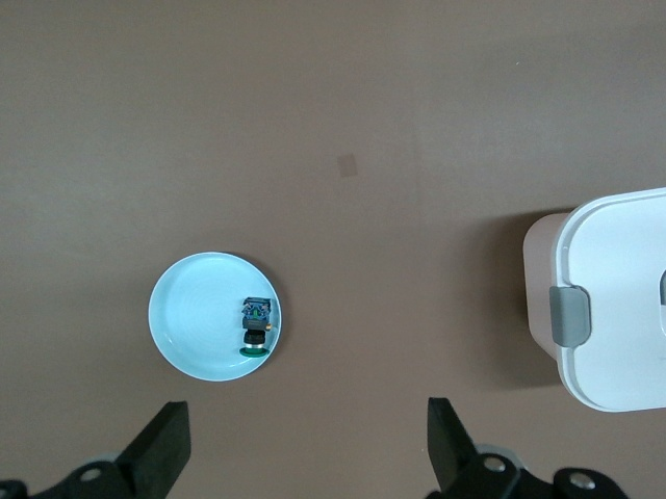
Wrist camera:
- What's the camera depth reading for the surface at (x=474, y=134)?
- approx. 21.4 in
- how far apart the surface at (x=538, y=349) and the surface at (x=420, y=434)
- approx. 8.3 in
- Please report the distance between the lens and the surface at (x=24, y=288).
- approx. 22.4 in
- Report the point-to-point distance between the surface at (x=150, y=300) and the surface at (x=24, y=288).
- approx. 7.5 in
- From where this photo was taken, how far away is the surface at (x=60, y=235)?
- approx. 22.0 in
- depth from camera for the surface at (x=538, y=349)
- approx. 22.7 in
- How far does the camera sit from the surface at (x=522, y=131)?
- approx. 21.3 in
